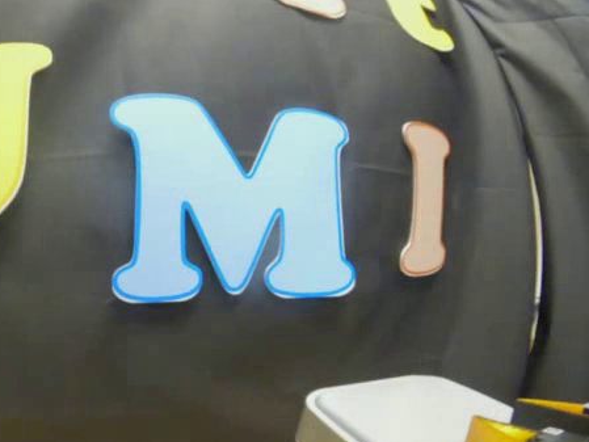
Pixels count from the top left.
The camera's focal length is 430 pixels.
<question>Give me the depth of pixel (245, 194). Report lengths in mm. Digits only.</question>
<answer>619</answer>
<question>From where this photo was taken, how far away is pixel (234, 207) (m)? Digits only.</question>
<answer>0.607</answer>
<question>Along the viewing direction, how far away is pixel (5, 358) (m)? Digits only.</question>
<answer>0.426</answer>
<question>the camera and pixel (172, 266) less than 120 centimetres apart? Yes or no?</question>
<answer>Yes</answer>
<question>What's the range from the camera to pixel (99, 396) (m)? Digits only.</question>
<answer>0.488</answer>
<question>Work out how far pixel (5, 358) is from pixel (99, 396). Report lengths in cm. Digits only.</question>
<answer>14.9</answer>
